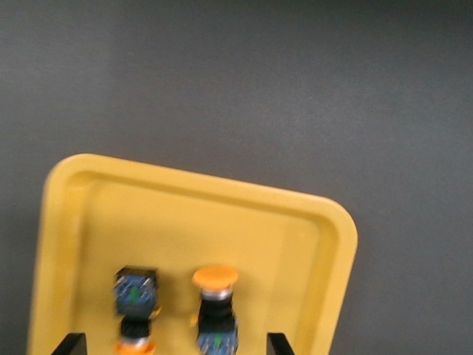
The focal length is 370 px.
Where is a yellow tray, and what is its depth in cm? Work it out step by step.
Location: (115, 214)
Edges: (34, 292), (329, 346)
Apparent size = sqrt((329 - 34)^2 + (346 - 292)^2) = 300 px
Real size: about 26.7 cm
Distance from the camera = focal length * real size / apparent size = 370 * 26.7 / 300 = 32.9 cm
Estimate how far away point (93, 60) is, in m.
0.33
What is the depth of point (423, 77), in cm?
30.3
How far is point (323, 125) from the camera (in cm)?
31.7
